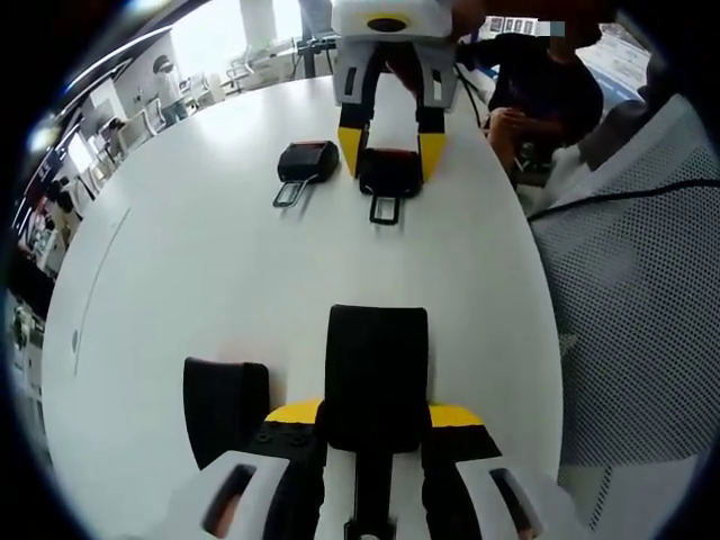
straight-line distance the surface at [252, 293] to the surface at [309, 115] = 28.6 cm
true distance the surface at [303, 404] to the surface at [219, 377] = 4.9 cm
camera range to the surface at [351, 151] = 18.4 cm
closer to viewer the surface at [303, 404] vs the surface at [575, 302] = the surface at [303, 404]
